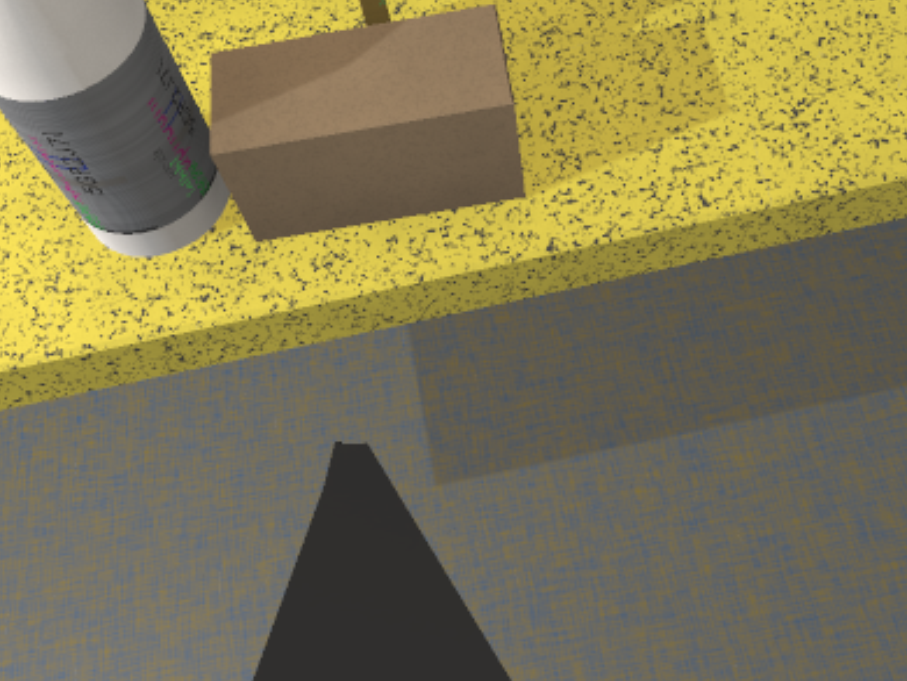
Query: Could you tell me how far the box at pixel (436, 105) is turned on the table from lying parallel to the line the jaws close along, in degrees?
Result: 6 deg.
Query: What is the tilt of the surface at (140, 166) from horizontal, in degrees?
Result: 90 deg.
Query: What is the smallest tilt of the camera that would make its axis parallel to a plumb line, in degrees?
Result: 29 deg.
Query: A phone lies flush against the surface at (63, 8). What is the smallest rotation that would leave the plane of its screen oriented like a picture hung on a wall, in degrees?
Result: 27 deg.
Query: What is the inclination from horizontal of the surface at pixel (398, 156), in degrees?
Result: 90 deg.
